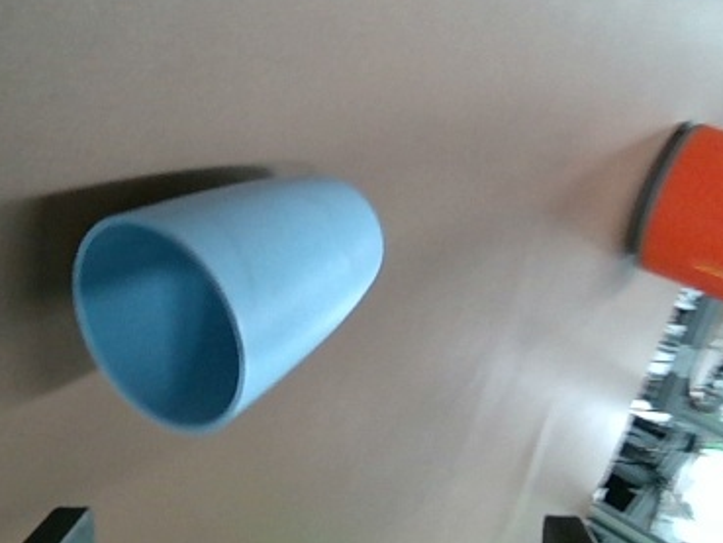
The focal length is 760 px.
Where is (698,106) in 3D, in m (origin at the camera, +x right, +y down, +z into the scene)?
(0.394, -0.193, 0.881)

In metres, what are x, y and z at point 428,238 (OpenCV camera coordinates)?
(0.041, -0.020, 0.465)

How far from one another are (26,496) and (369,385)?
9.29 inches

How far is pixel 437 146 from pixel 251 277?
22.1 centimetres

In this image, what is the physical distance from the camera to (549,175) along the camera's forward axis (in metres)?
0.586

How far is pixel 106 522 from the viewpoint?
330mm

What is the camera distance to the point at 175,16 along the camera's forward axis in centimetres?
25.4

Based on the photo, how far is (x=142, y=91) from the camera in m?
0.256

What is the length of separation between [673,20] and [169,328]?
0.586m

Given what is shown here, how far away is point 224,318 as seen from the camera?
300 mm

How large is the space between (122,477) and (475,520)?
1.856 feet

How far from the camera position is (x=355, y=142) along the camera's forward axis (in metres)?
0.366

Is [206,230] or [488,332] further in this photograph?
[488,332]

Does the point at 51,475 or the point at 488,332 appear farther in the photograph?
the point at 488,332

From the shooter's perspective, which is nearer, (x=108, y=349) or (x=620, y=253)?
(x=108, y=349)

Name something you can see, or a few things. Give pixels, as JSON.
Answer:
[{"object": "cup", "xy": [224, 298]}]

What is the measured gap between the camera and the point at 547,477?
1026 mm

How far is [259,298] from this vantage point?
0.779ft
